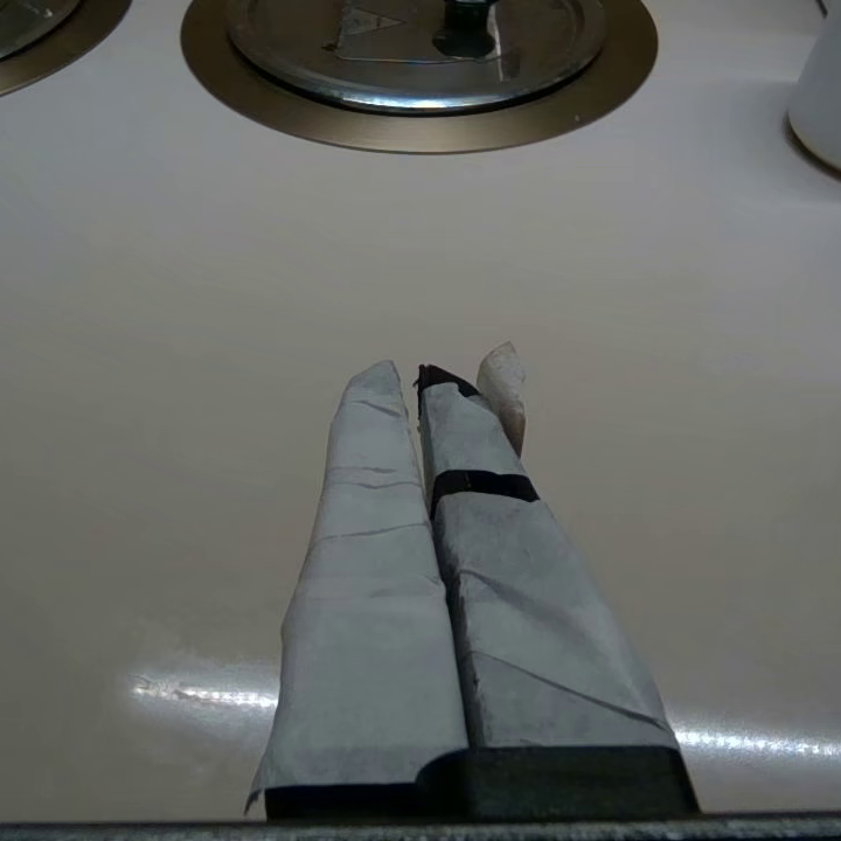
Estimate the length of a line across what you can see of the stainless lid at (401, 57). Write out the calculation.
Actual span ≈ 19.5 cm
Edge pixels: (245, 57), (596, 57)
Span in the image = 596 - 245 = 351 px
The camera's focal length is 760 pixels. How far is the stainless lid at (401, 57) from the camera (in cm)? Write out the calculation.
Distance = focal length * actual span / span in the image = 760 * 19.5 / 351 = 42.2 cm
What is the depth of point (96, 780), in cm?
20.8
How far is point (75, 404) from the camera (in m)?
0.285
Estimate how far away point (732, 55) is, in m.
0.431
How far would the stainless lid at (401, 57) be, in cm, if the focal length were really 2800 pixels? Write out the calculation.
Distance = focal length * actual span / span in the image = 2800 * 19.5 / 351 = 155.6 cm
